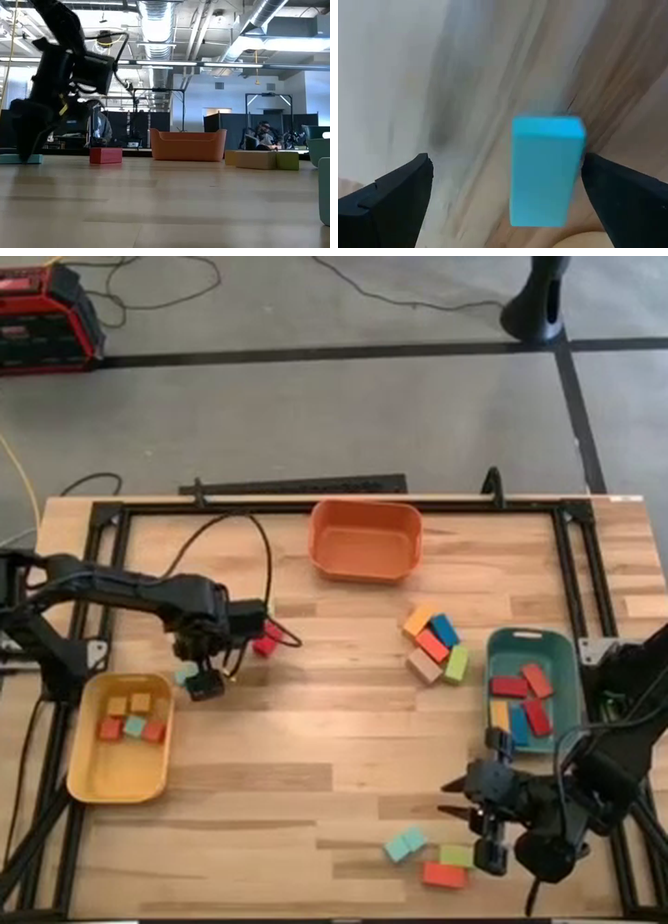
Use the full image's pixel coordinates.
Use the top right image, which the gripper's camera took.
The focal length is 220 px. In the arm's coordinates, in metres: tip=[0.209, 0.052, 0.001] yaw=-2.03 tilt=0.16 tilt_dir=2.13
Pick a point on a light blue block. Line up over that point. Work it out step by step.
Light blue block: at (545, 169)
Spot straight below the gripper: (506, 164)
Gap right in the image ≈ 0.017 m
Gap up in the image ≈ 0.006 m (measured parallel to the ground, though from here the point appears below the landing spot)
Image right, in the arm's axes = (cos(yaw), sin(yaw)) = (cos(-2.03), sin(-2.03)) = (-0.443, -0.896)
Image up, in the arm's axes = (-sin(yaw), cos(yaw)) = (0.896, -0.443)
Move = gap right × image right + gap up × image up = 0.017 × (-0.443, -0.896) + 0.006 × (0.896, -0.443) = (-0.002, -0.018) m
Target = tip + move = (0.209, 0.052) + (-0.002, -0.018) = (0.207, 0.034) m
Distance to move = √((-0.002)² + (-0.018)²) = 0.018 m
Lined up to begin with (within 0.02 m)? 0.018 < 0.02, so yes
